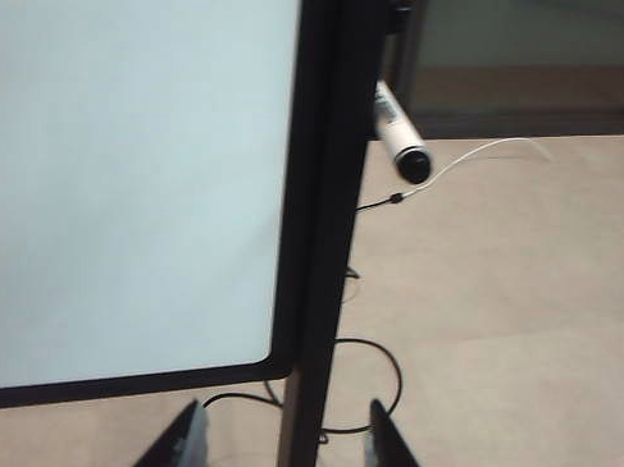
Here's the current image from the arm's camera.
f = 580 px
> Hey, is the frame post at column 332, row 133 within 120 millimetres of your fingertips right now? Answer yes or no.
No.
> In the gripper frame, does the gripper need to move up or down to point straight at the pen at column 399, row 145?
In the gripper's frame, the vertical direction toward the pen at column 399, row 145 is down.
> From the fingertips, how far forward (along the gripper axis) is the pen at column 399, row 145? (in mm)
163 millimetres.
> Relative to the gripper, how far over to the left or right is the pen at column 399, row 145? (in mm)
Right by 30 millimetres.
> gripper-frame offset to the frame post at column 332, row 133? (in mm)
Right by 1 millimetre, down by 42 millimetres, forward by 183 millimetres.
